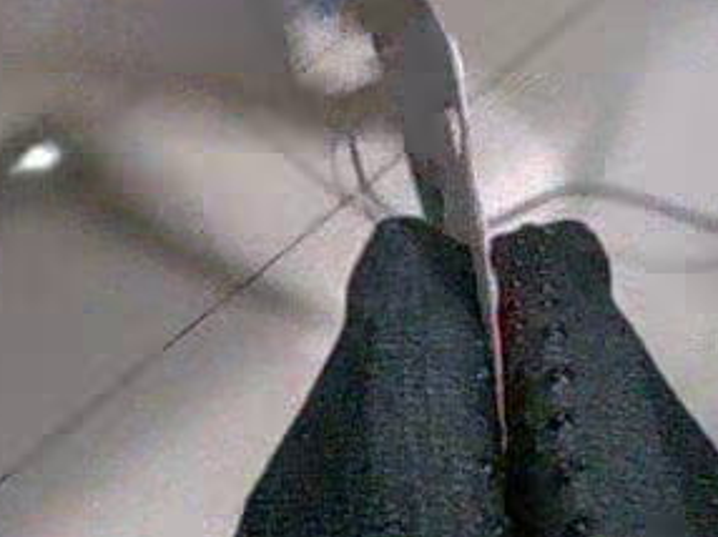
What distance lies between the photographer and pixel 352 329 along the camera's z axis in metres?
0.077

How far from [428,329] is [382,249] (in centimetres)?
1.3

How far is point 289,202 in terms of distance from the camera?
3.319 feet

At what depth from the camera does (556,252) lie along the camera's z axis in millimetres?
90

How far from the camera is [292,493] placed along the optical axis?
6.6 cm

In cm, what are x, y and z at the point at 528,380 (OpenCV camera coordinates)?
(1.2, 0.8, 7.3)

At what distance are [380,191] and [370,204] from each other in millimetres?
17

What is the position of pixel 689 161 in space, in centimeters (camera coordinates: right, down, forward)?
(31.2, -10.0, 93.7)

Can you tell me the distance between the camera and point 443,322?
7.5 centimetres

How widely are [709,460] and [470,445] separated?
1.6 centimetres

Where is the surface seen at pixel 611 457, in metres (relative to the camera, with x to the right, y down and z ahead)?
(0.016, 0.012, 0.066)

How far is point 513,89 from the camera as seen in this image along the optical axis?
3.409ft

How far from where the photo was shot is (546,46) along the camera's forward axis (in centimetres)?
106.4

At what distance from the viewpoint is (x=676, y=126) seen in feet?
3.156

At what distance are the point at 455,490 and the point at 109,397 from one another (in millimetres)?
902

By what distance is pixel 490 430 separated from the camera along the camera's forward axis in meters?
0.069
